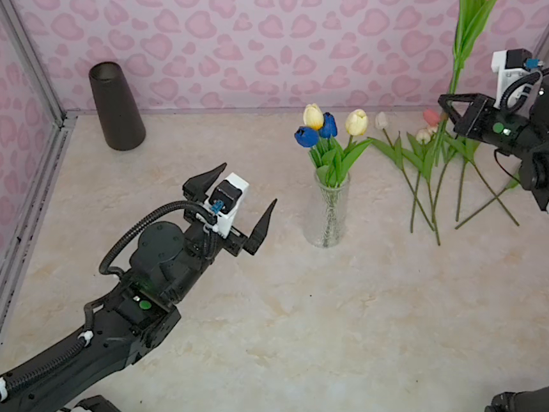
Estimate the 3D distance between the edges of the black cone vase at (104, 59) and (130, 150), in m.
0.222
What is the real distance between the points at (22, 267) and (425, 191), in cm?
87.6
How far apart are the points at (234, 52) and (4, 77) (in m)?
0.506
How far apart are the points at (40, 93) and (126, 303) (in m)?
0.760
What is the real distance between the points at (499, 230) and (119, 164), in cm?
85.7
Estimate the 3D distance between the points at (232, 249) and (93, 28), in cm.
65.2
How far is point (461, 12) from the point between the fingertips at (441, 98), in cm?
14.0
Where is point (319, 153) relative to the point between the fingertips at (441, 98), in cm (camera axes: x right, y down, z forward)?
-20.2, 9.3, 2.7
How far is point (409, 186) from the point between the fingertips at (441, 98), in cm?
32.1
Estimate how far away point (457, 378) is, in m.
0.827
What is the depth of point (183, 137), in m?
1.173
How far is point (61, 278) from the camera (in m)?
0.938
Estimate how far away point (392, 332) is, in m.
0.879
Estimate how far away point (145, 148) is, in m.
1.148
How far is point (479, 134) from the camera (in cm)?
72.9
